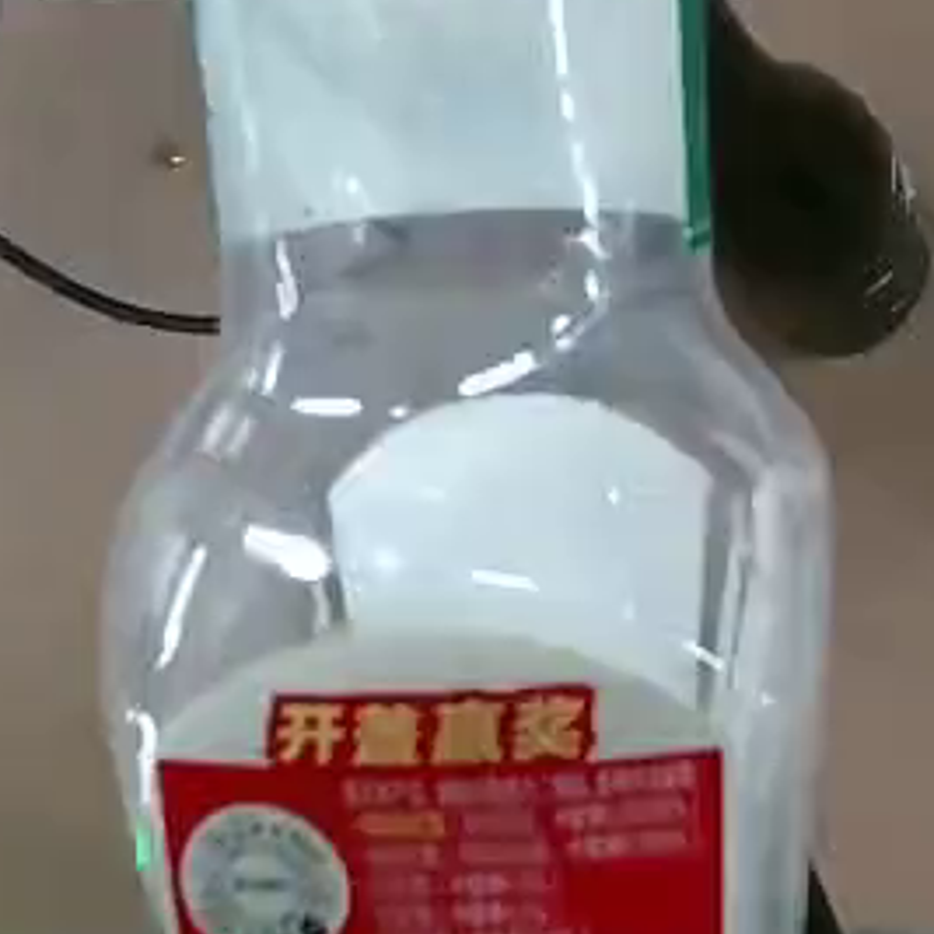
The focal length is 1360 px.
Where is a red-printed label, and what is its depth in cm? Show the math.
Position in the image: (439, 907)
Endpoints: (180, 905), (722, 890)
Apparent size = sqrt((722 - 180)^2 + (905 - 890)^2) = 542 px
Physical size: about 3.9 cm
Distance from the camera = focal length * physical size / apparent size = 1360 * 3.9 / 542 = 9.8 cm
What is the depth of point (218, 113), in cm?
10.4
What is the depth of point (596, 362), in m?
0.104
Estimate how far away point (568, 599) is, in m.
0.096
